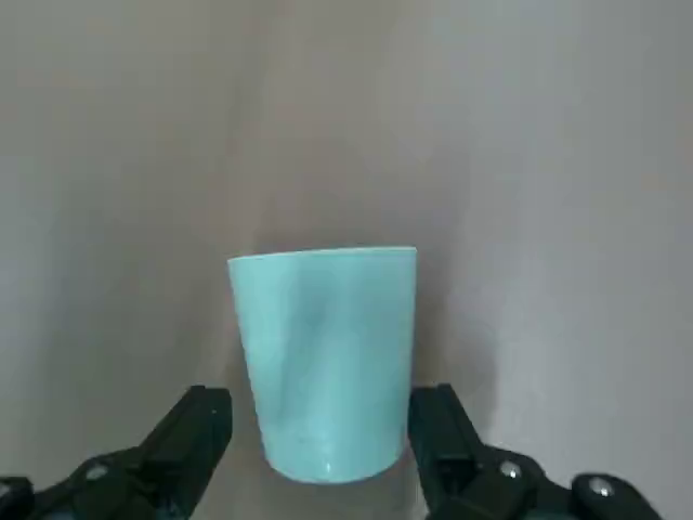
From the image, the width of the blue IKEA cup is estimated at sixty millimetres.
The camera's distance to the blue IKEA cup comes out to one hundred forty millimetres.
